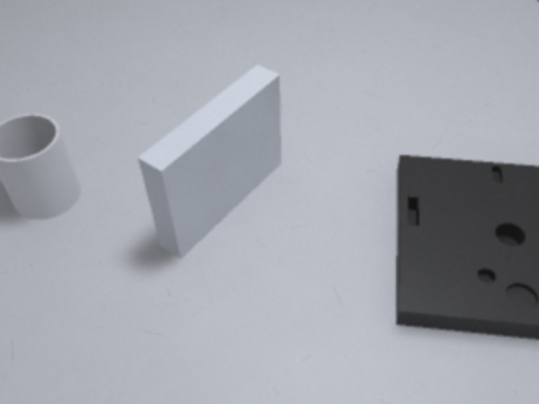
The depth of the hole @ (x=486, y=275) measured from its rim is 0.010 meters.
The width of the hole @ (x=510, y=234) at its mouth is 0.028 meters.
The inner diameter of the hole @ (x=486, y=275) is 0.017 meters.
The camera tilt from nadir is 42 degrees.
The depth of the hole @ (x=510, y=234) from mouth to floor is 0.020 meters.
